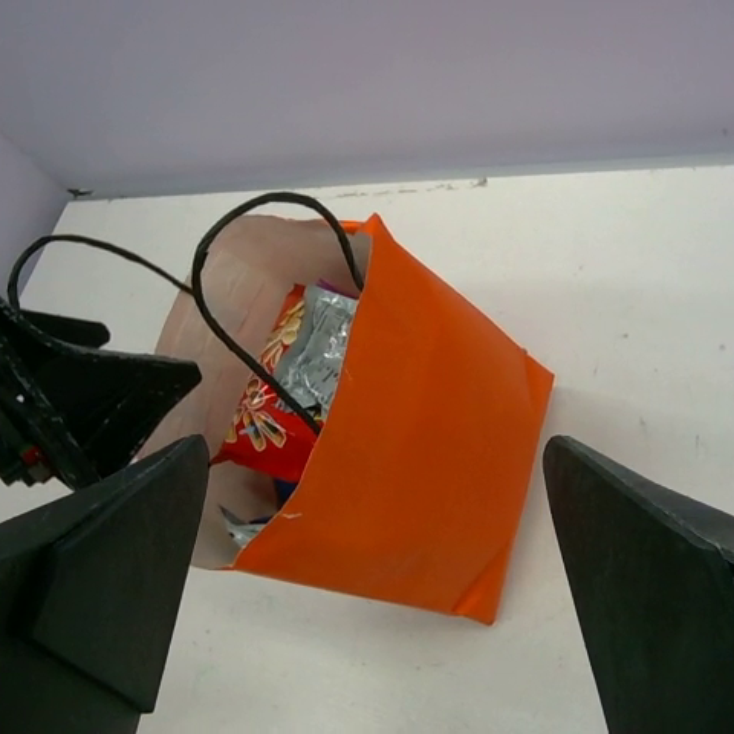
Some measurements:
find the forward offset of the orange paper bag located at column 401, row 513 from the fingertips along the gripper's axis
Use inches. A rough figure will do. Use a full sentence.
The forward offset of the orange paper bag located at column 401, row 513 from the gripper's fingertips along the gripper's axis is 3 inches.

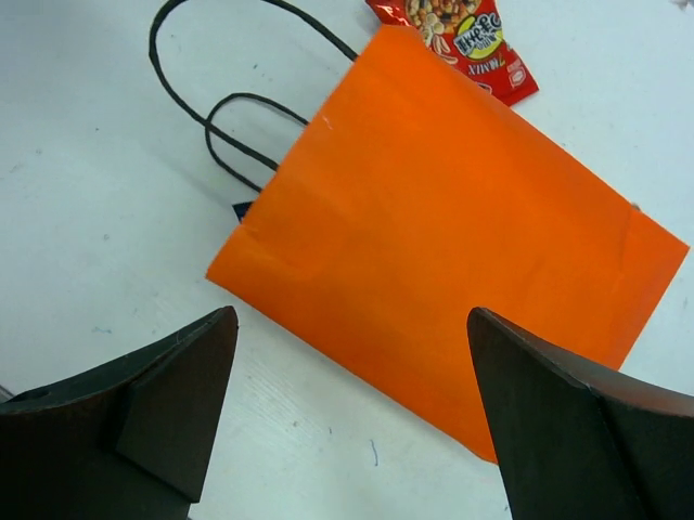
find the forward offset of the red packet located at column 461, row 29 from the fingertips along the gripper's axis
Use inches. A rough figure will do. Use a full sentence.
The forward offset of the red packet located at column 461, row 29 from the gripper's fingertips along the gripper's axis is 13 inches.

